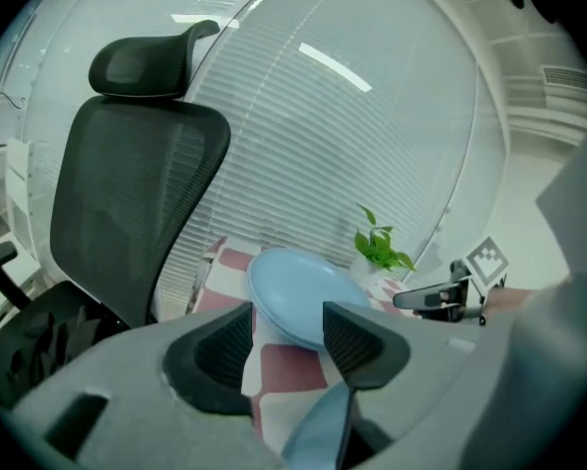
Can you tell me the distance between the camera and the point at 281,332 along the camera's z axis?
0.175 meters

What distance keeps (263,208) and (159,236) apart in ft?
0.896

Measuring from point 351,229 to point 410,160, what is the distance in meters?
0.345

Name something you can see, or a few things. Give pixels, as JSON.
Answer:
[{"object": "black mesh office chair", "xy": [128, 209]}]

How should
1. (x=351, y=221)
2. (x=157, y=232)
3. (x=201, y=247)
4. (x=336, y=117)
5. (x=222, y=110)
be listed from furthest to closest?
1. (x=351, y=221)
2. (x=201, y=247)
3. (x=336, y=117)
4. (x=222, y=110)
5. (x=157, y=232)

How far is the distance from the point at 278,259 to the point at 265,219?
157mm

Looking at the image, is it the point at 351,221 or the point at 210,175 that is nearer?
the point at 210,175

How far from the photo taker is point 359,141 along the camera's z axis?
0.381m

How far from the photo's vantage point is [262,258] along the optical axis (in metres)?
0.288

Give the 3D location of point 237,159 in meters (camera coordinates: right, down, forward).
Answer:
(-0.141, -0.193, 0.342)

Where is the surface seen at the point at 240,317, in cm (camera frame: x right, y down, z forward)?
(-2.7, 4.2, 6.9)

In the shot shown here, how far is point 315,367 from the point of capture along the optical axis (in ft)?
0.540

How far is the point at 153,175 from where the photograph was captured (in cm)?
16.3

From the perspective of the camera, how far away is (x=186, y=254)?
418 millimetres

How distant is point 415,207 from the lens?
0.530 m

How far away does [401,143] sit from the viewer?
405mm

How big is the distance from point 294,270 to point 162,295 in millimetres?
568

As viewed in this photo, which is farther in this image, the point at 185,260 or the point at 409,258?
the point at 185,260
